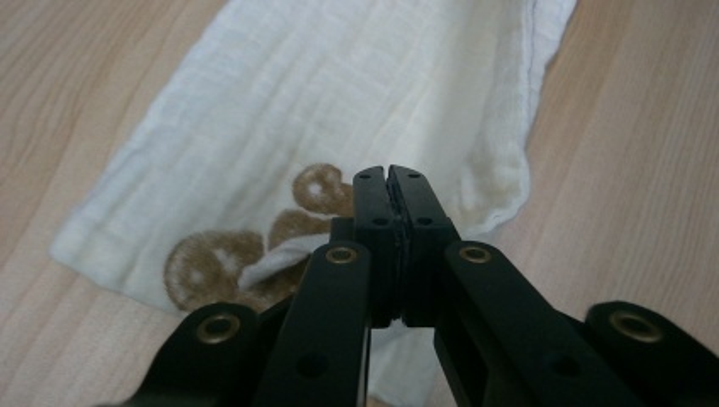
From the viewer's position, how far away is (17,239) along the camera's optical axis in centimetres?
12.5

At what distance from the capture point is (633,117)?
153 millimetres

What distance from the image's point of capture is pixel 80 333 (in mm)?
118

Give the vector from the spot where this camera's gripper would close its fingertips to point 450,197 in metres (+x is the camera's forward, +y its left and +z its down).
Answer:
(0.015, -0.021, -0.004)

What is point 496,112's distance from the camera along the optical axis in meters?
0.145

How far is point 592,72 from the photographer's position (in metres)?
0.159

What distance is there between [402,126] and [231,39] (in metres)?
0.080

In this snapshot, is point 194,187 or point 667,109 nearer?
point 194,187

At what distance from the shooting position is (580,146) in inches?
5.83

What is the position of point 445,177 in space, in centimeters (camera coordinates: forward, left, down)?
(13.5, -3.1, -1.0)

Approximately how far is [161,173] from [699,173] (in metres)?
0.210

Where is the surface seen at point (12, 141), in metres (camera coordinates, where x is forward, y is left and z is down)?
(0.135, 0.128, -0.023)

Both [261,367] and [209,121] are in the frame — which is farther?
[209,121]

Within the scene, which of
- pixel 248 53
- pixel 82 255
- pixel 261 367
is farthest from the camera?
pixel 248 53

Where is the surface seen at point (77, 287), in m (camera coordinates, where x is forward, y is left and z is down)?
(0.122, 0.095, 0.028)

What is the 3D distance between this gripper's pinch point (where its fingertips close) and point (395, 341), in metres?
0.046

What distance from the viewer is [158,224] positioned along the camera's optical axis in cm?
12.9

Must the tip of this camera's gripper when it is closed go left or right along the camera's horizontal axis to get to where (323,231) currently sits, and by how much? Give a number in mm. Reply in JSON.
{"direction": "left", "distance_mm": 23}

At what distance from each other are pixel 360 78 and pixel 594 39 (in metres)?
0.108

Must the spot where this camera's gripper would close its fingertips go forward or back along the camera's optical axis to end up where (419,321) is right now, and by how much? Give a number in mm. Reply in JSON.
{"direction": "back", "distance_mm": 27}

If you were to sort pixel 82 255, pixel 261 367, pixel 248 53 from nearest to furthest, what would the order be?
pixel 261 367 < pixel 82 255 < pixel 248 53

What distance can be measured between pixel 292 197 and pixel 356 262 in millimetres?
67

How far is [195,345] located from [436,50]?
14.5 centimetres

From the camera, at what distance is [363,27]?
158 millimetres

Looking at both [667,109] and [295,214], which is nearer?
[295,214]

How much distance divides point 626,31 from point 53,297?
0.828 ft

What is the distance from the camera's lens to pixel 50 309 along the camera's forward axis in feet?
0.393
